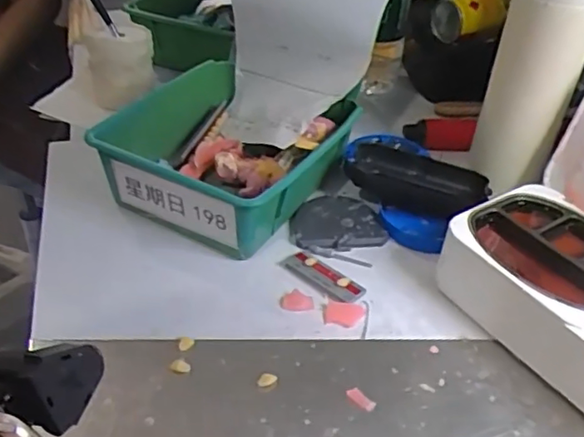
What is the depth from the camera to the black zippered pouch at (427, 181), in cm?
50.8
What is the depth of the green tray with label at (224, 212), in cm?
49.9
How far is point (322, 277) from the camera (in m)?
0.428
